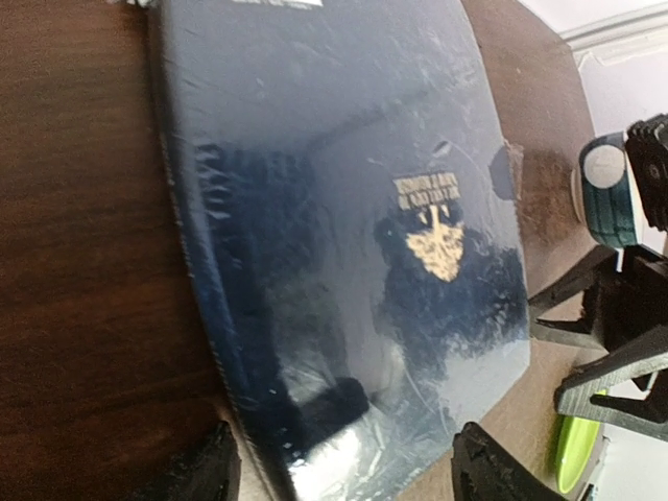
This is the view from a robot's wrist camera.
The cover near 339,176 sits 7.7cm from the gripper's fingertips.
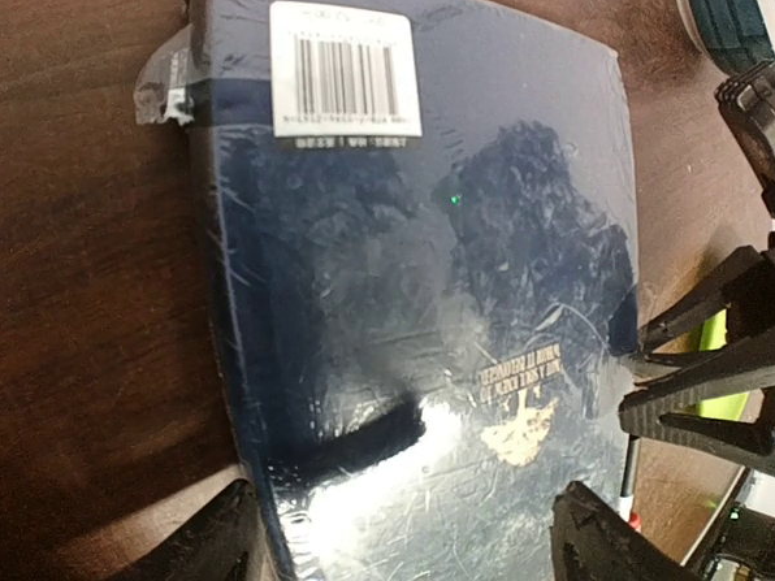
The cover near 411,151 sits 8.3cm from the gripper's fingertips.
